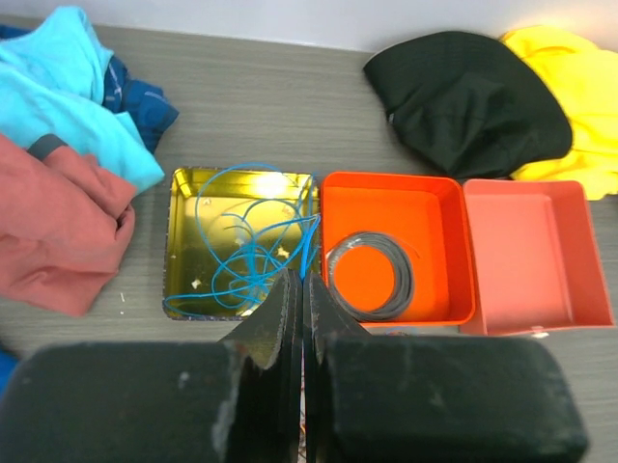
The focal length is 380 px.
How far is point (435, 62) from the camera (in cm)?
51.4
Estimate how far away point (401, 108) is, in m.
0.52
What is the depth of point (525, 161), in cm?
52.7
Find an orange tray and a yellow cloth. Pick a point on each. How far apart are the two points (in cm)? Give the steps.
Orange tray: pixel (539, 272), depth ~ 53.9 cm
Yellow cloth: pixel (577, 71), depth ~ 53.0 cm
Difference across the image ~ 28.9 cm
Depth difference = 53.9 - 53.0 = 0.9 cm
Total distance = sqrt(difference across the image**2 + depth difference**2) = sqrt(28.9**2 + 0.9**2) = 28.9 cm
